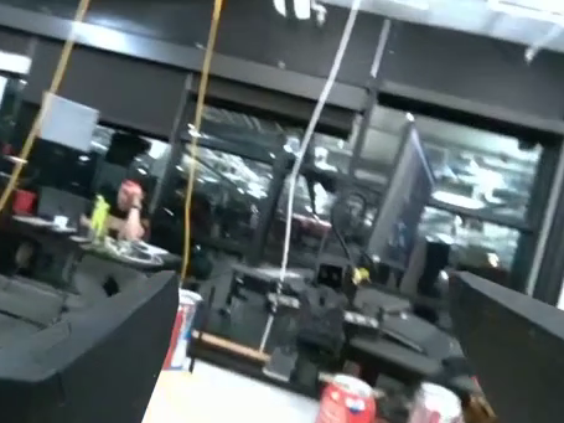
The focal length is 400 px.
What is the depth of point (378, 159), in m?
3.44
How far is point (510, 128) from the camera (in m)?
3.37
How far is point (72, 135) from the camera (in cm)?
316.8
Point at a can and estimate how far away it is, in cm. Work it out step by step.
Pixel: (346, 417)
Edges: (320, 405), (374, 405)
Size in the image = 374 - 320 = 54 px
Real size ≈ 6.5 cm
Depth = focal length * real size / size in the image = 400 * 6.5 / 54 = 48.1 cm
